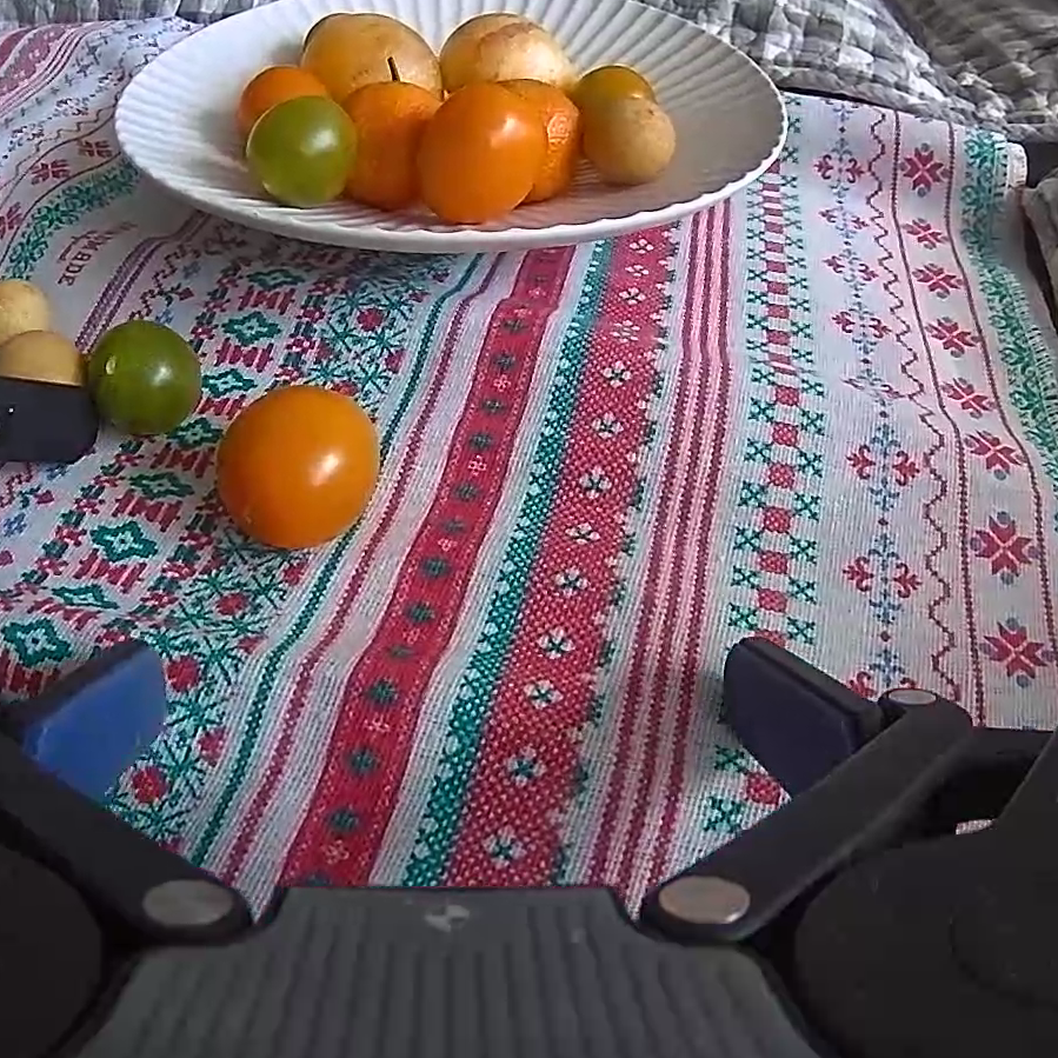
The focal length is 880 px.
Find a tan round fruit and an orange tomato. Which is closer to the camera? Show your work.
Tan round fruit: at (10, 310), depth ≈ 20.8 cm
Orange tomato: at (297, 464), depth ≈ 16.7 cm
Comparison: 16.7 < 20.8
Answer: orange tomato
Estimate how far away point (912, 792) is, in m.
0.068
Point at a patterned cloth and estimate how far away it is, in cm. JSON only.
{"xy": [800, 416], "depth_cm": 19.5}
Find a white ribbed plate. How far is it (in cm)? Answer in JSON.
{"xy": [722, 102], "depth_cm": 26.2}
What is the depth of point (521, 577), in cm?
17.2
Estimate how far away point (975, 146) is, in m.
0.257
